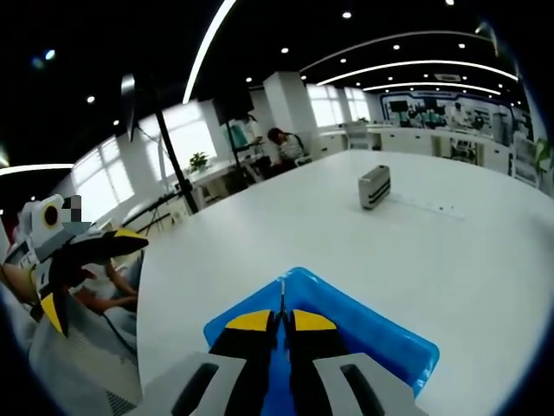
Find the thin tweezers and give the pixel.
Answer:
(282,299)

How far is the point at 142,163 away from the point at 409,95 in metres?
8.010

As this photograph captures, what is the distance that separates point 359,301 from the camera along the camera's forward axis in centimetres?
18.5

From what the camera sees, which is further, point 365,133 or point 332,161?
point 365,133

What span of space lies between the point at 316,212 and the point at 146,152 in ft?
14.326

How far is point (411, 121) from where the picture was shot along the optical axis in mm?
3567

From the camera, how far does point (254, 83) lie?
3.717 metres

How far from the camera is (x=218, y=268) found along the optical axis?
31.4 centimetres

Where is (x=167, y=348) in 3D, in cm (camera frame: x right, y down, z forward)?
(-15.2, 17.2, 16.8)

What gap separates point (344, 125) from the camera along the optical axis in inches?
101.12

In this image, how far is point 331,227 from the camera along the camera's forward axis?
339mm

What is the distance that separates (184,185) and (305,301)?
787mm

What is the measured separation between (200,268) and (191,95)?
4720 millimetres

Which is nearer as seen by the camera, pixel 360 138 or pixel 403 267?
pixel 403 267

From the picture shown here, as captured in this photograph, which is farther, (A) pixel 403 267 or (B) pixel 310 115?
(B) pixel 310 115

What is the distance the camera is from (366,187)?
333 mm

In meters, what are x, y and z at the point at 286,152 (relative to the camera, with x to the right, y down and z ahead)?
(0.086, -0.898, 2.248)

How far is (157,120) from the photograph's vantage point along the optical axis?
62.0 centimetres
